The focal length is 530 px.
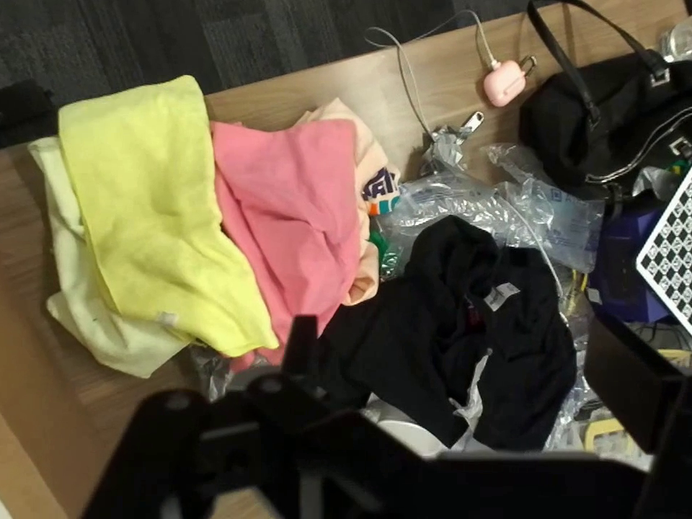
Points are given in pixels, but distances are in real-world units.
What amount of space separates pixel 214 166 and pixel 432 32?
1241 millimetres

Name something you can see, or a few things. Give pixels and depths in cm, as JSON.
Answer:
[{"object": "peach t-shirt", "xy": [364, 143], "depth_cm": 65.5}, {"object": "black garment", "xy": [439, 325], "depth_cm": 63.6}, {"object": "bright yellow towel", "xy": [144, 201], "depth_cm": 58.8}, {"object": "paler yellow cloth", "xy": [101, 338], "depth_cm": 56.5}, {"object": "black handbag", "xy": [641, 114], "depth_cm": 80.7}, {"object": "pink cloth", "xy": [296, 209], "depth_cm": 57.5}]

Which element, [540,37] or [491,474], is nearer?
[491,474]

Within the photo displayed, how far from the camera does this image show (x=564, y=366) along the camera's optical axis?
76.6cm

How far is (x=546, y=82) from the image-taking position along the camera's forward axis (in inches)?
32.32

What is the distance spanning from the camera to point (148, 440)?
0.098m

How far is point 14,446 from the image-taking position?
1.145ft

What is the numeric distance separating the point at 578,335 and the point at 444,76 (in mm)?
457

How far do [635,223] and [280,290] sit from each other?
56.8 centimetres

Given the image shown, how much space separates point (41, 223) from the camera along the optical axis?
57.4cm

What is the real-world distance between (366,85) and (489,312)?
1.127ft

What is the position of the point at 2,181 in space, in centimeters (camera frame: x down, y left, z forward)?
(-8.1, 35.5, 55.5)

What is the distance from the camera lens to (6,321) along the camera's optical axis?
0.477 m

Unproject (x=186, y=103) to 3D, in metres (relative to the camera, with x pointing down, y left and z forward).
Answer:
(-0.177, 0.181, 0.604)

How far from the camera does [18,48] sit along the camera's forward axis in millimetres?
1167

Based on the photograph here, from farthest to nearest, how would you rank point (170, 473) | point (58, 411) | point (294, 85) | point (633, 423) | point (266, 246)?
1. point (294, 85)
2. point (266, 246)
3. point (58, 411)
4. point (633, 423)
5. point (170, 473)

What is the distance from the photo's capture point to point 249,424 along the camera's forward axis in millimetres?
110

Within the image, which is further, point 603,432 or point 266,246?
point 603,432
